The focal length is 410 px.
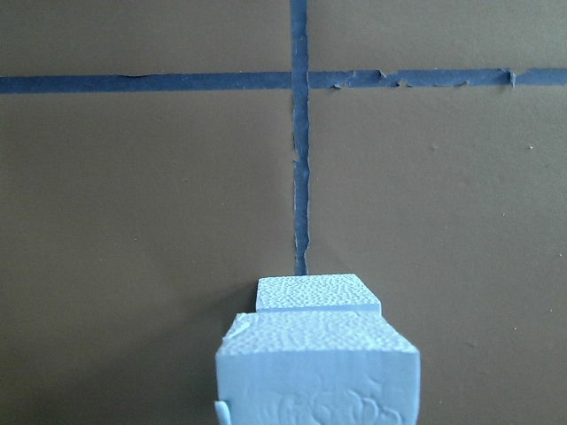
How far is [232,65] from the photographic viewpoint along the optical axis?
24.1cm

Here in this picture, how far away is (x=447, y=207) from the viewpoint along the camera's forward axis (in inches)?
9.92

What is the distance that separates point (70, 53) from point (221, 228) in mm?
134

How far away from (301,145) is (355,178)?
38 mm

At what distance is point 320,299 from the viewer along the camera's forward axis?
20.3 centimetres

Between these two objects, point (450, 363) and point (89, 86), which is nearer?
point (89, 86)

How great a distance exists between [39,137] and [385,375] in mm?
229

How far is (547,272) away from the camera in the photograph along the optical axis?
0.257 metres

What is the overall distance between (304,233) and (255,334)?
10.9cm

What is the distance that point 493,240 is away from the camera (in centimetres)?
25.5

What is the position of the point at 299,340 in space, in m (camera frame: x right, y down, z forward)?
(0.006, 0.044, 0.143)

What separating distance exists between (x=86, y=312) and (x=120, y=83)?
0.139 meters

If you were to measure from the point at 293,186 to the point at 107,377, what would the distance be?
0.165m

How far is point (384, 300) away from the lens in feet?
0.840

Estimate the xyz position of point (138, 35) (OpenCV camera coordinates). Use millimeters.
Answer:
(-84, -104, 238)

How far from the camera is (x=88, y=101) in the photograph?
0.791 feet

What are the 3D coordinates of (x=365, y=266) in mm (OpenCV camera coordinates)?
(50, 31, 254)

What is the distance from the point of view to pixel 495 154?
0.250m

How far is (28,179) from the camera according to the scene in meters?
0.244
